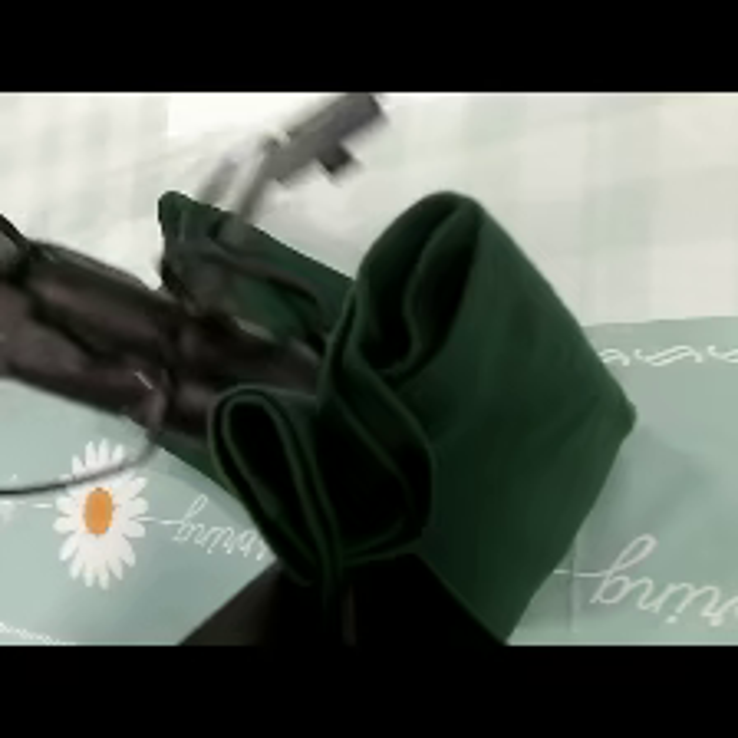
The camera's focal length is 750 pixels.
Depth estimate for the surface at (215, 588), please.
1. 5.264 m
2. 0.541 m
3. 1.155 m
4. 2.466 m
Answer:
2
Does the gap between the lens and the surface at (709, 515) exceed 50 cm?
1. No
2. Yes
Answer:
1
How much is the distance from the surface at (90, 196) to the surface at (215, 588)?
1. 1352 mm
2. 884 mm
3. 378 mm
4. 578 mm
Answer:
3
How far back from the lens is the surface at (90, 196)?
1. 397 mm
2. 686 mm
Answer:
2
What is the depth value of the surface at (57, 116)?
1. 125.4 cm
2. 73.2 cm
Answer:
2
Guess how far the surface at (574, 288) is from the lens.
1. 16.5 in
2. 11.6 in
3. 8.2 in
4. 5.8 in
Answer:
1
